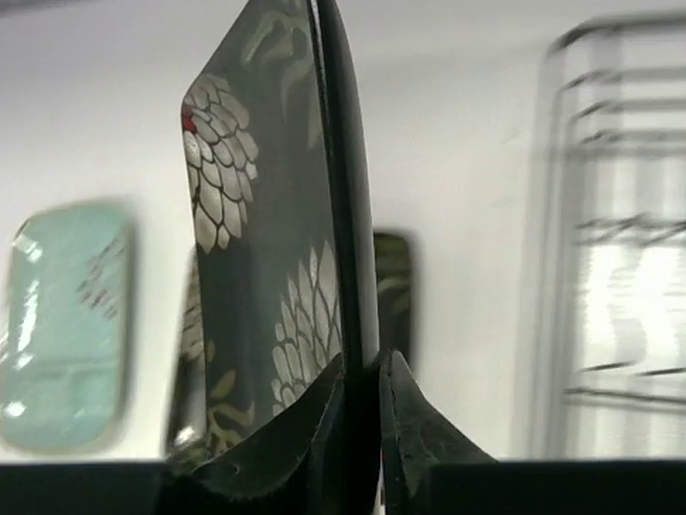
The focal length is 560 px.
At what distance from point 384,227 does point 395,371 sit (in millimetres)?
308

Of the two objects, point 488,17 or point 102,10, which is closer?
point 488,17

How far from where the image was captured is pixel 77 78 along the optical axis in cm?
60.9

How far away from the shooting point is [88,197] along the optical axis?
1.815 ft

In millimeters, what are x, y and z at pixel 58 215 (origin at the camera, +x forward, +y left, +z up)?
(532, 258, 37)

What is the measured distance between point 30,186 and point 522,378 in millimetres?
510

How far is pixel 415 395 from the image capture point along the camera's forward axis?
11.0 centimetres

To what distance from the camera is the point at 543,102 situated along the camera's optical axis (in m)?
0.41

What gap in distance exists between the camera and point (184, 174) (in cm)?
51.8

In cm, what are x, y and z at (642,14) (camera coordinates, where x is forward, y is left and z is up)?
(40.5, -22.2, 18.0)

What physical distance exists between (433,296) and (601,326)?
116 mm

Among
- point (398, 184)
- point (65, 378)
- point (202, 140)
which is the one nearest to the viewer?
point (202, 140)

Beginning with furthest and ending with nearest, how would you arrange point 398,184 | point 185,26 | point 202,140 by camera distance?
1. point 185,26
2. point 398,184
3. point 202,140

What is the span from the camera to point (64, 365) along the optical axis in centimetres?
49.5

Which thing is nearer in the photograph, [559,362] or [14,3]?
[559,362]

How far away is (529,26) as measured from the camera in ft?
1.43

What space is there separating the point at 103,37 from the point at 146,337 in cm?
33.5

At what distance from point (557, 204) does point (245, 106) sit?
0.843ft

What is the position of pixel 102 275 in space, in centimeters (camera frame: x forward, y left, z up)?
(50.6, 20.9, -1.6)

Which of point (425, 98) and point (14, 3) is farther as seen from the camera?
point (14, 3)

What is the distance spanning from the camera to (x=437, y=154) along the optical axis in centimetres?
43.2

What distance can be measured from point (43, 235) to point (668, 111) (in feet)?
1.75

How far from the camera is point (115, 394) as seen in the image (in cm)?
46.3
